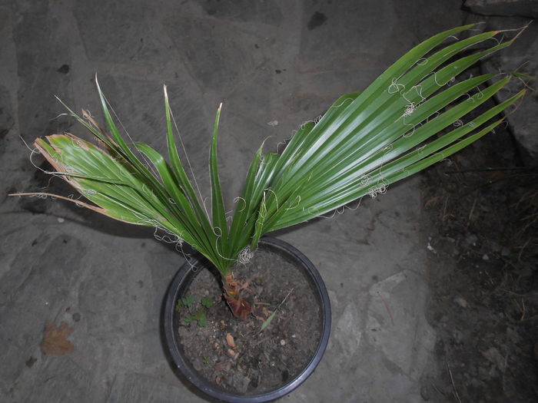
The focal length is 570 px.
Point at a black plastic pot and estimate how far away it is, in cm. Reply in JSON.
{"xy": [213, 388], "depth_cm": 84.3}
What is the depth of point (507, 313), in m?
1.078
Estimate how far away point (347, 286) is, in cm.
112.5
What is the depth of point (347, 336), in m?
1.079
